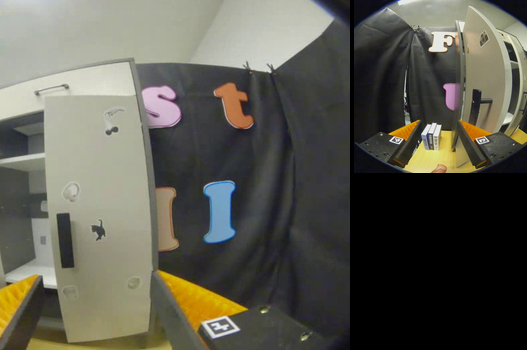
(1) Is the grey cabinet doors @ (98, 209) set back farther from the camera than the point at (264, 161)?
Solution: No
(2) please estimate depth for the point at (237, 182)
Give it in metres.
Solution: 1.037 m
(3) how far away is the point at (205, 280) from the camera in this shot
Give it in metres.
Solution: 0.977 m
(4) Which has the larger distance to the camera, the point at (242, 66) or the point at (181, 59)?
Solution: The point at (181, 59)
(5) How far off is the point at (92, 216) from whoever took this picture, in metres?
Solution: 0.479 m
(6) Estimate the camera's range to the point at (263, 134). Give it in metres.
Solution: 1.091 m
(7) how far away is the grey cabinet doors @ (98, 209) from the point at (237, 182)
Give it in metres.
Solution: 0.743 m
